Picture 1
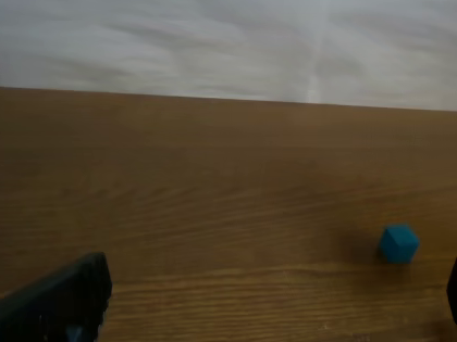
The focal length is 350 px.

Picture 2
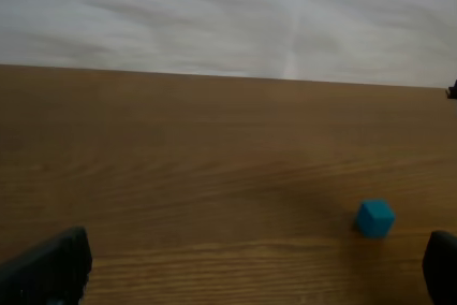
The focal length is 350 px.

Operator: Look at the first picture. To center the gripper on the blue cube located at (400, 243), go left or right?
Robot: It's right for the blue cube located at (400, 243).
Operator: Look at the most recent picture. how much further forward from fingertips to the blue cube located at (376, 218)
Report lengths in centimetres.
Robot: About 20 centimetres.
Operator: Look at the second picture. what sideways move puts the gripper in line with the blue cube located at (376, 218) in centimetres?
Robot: My estimate is 11 centimetres right.
